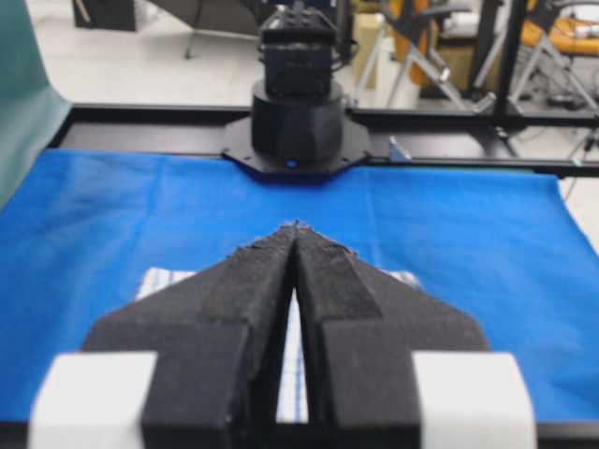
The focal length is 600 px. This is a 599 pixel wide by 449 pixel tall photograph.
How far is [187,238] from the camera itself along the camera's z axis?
2.131ft

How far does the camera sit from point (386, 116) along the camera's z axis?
3.106ft

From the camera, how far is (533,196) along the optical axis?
0.740 meters

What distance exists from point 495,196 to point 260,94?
1.058 ft

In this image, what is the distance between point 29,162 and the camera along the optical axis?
2.507ft

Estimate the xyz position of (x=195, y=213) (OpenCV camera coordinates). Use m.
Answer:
(-0.109, -0.008, 0.693)

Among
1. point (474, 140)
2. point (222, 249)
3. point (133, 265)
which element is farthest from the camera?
point (474, 140)

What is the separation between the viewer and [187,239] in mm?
648

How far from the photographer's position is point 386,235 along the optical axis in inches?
26.04

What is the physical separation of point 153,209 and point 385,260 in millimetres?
275

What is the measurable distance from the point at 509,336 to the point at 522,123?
3.062 feet

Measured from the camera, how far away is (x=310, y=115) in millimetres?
746

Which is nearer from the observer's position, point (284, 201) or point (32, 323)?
point (32, 323)

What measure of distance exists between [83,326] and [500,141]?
872 millimetres

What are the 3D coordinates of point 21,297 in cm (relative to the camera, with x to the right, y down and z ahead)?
(-4.7, 1.4, 10.4)

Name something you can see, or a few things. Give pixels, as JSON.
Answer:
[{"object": "towel", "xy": [162, 281]}]

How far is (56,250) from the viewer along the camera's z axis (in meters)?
0.627

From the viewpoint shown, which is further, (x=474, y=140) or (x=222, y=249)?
(x=474, y=140)
